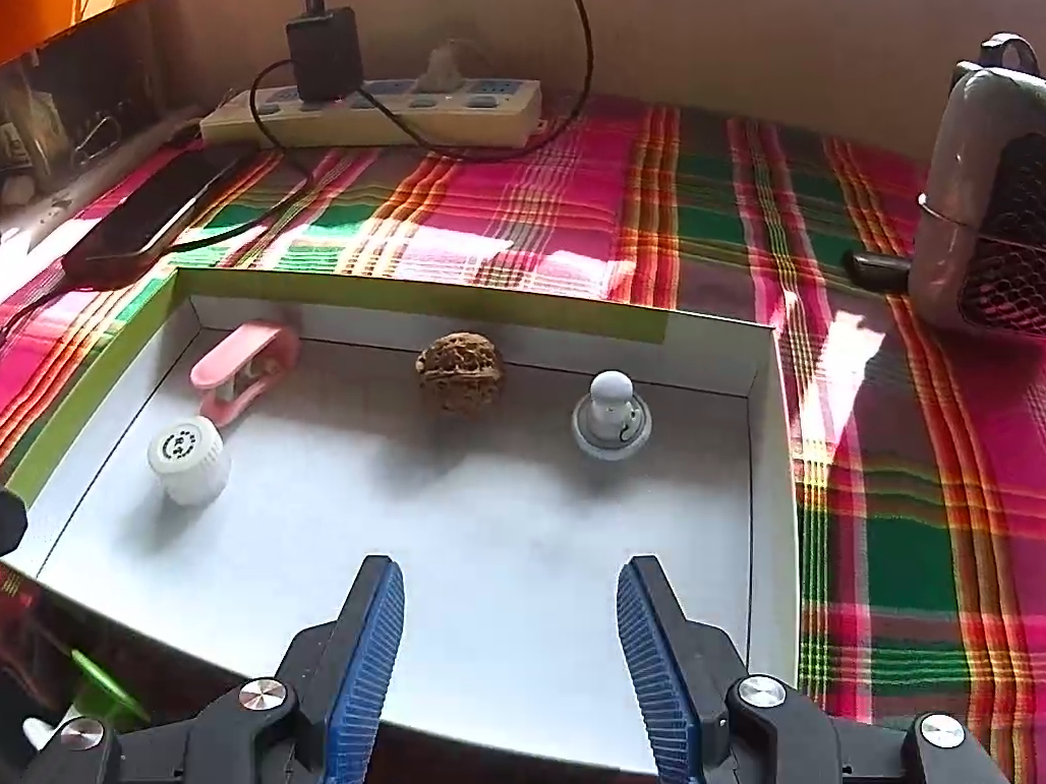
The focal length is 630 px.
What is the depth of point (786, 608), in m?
0.138
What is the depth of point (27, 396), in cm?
24.4
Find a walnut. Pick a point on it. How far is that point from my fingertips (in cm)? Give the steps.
Where the fingertips would meet: at (509, 589), depth ≈ 12.9 cm
Walnut: at (460, 370), depth ≈ 20.1 cm
Forward = object depth - fingertip depth = 20.1 - 12.9 = 7.2 cm
Right of the fingertips ≈ -1.5 cm
Down from the fingertips ≈ -5.1 cm
Straight-line distance = √(forward² + right² + down²) = √(7.2² + (-1.5)² + (-5.1)²) = 8.9 cm
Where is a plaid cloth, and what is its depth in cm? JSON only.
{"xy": [1014, 558], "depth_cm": 16.8}
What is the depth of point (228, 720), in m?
0.070
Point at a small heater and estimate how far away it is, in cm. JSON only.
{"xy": [1020, 246], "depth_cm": 19.6}
